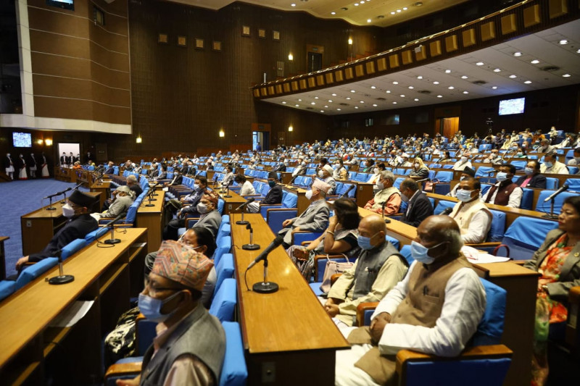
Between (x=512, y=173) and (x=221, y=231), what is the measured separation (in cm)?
442

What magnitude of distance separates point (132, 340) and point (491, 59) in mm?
13733

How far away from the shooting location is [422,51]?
43.4ft

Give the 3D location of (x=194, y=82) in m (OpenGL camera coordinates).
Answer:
(-5.85, 6.81, -22.05)

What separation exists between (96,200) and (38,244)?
1804mm

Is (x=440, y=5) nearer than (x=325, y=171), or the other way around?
(x=325, y=171)

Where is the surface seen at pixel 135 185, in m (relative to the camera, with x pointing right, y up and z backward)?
(-3.07, 0.14, -7.16)

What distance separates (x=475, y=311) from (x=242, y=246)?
1865 mm

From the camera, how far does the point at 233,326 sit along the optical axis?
1.69 metres

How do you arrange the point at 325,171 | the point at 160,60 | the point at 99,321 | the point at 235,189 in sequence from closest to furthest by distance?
the point at 99,321 → the point at 325,171 → the point at 235,189 → the point at 160,60

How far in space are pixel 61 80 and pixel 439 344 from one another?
770 inches

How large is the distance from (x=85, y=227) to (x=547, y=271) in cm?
410

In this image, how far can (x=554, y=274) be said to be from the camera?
7.95 ft

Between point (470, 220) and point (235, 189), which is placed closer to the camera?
point (470, 220)

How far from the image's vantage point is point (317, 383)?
1484mm

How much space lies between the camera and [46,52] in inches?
634

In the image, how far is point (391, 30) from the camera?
26.3 meters

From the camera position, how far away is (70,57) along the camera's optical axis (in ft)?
54.6

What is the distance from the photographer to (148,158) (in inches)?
829

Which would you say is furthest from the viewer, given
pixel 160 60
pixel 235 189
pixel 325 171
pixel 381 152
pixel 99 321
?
pixel 160 60

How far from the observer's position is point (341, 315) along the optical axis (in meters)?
2.39

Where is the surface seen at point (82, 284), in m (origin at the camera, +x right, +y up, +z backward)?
(-1.36, -0.60, -2.35)
